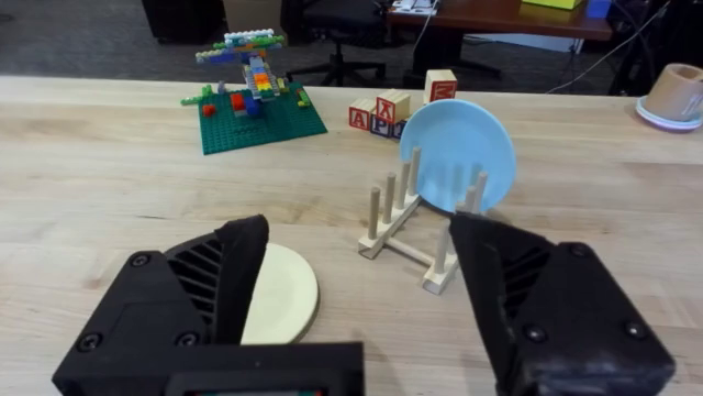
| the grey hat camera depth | no grey hat in this image |
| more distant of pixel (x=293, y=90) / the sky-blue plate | pixel (x=293, y=90) |
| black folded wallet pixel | not in this picture |
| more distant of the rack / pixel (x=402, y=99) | pixel (x=402, y=99) |
